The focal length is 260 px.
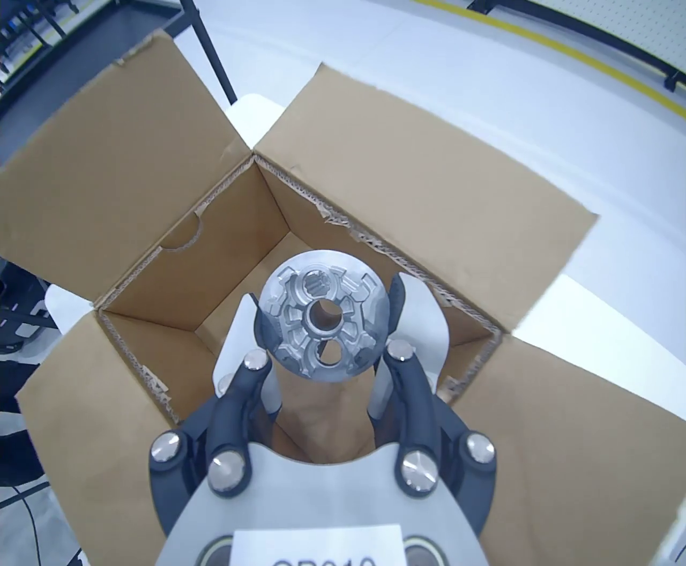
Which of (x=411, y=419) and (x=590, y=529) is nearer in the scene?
(x=411, y=419)

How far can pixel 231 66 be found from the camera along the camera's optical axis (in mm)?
1609

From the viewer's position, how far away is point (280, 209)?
13.66 inches

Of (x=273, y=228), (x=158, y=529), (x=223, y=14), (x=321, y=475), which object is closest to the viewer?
(x=321, y=475)

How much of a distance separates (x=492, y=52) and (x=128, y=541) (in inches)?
90.16

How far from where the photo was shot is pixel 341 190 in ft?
0.80

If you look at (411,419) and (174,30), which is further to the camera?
(174,30)

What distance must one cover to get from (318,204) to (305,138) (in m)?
0.08

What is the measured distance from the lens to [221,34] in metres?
1.73

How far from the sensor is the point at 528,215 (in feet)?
0.67

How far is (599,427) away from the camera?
0.482 ft

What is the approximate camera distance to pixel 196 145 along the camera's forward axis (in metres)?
0.23

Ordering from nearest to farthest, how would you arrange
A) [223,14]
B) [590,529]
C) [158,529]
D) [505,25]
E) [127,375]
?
1. [590,529]
2. [158,529]
3. [127,375]
4. [505,25]
5. [223,14]

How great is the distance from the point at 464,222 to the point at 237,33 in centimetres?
245.0

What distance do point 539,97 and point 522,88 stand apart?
108 mm

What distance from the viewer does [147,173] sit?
8.57 inches

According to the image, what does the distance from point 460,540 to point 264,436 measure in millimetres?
55

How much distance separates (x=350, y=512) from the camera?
5.1cm

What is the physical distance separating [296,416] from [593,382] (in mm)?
301

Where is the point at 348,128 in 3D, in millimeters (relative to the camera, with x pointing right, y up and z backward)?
(12, 154, -255)

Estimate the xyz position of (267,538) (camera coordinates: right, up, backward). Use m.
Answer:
(-0.013, -0.048, -0.047)

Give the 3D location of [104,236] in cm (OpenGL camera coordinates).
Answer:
(-20.5, 4.1, -22.0)

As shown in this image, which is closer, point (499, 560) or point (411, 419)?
point (411, 419)
